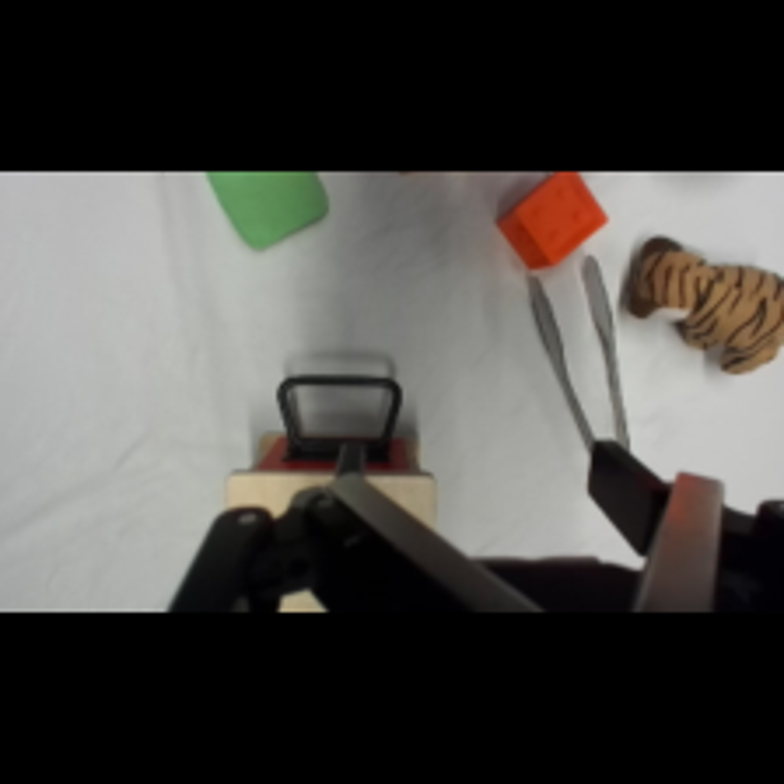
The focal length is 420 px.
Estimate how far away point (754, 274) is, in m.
0.34
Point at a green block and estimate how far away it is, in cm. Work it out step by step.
Pixel: (264, 208)
Opposite edges: (225, 210), (327, 210)
Size in pixels = 327 − 225 = 102 px
Actual size ≈ 8.0 cm
Distance = focal length × actual size ÷ size in pixels = 420 × 8.0 ÷ 102 = 32.9 cm
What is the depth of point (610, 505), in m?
0.14
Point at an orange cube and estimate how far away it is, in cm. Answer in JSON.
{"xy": [561, 215], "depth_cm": 33.8}
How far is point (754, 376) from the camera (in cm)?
42.8
